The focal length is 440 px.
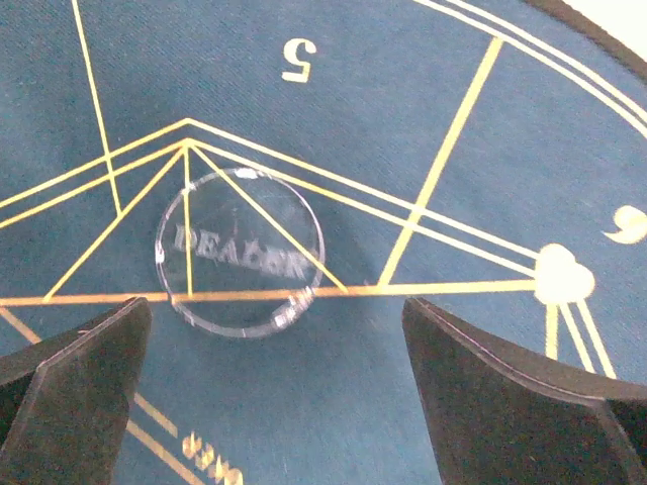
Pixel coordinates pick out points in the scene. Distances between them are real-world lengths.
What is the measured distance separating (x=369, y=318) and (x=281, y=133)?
0.081 meters

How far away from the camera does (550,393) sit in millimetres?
72

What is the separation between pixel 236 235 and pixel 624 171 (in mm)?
158

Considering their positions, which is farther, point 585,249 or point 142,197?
point 585,249

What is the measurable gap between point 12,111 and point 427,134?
16.1cm

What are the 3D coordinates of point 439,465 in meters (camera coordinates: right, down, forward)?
(0.031, 0.061, 0.120)

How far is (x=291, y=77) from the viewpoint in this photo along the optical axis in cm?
16.8

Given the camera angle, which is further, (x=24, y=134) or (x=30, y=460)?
(x=24, y=134)

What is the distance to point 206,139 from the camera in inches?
6.51

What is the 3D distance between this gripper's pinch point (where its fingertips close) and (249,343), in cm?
3.3

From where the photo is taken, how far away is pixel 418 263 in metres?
0.178

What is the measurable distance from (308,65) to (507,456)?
0.144 metres

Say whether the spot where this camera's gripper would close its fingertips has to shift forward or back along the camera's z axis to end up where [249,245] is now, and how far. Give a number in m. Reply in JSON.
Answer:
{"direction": "forward", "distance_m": 0.019}

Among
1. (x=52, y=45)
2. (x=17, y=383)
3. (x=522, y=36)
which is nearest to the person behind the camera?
(x=17, y=383)

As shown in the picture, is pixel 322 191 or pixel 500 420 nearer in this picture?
pixel 500 420

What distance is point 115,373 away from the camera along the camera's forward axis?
0.368 feet

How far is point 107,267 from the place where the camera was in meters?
0.163

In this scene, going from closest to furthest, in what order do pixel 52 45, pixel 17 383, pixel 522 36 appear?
1. pixel 17 383
2. pixel 52 45
3. pixel 522 36

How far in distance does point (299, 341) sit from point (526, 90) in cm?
13.4

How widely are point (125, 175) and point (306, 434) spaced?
0.126 m

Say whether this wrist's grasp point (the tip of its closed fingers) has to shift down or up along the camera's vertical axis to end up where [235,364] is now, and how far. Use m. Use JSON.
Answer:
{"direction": "down", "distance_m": 0.028}

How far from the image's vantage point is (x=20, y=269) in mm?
159

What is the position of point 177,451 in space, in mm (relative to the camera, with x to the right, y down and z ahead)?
(-59, 85, 170)

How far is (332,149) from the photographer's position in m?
0.171

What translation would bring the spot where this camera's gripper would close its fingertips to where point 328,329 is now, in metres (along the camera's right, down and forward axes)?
(0.017, 0.015, 0.026)

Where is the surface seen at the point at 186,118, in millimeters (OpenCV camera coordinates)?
(-53, -48, 164)

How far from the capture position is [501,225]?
0.594 feet
